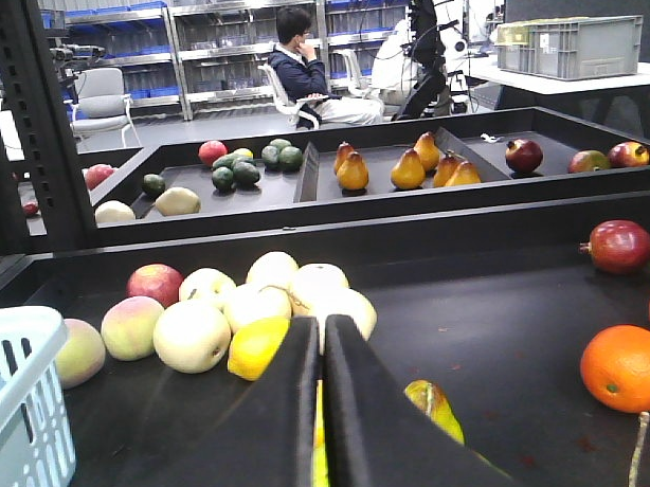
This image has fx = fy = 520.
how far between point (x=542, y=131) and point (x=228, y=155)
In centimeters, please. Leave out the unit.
90.7
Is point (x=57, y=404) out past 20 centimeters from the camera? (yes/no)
Yes
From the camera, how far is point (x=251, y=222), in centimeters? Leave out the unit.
91.9
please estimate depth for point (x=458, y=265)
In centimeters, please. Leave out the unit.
81.7
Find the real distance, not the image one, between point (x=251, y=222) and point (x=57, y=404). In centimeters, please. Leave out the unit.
51.1
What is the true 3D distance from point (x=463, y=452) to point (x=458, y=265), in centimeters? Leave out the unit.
77.1
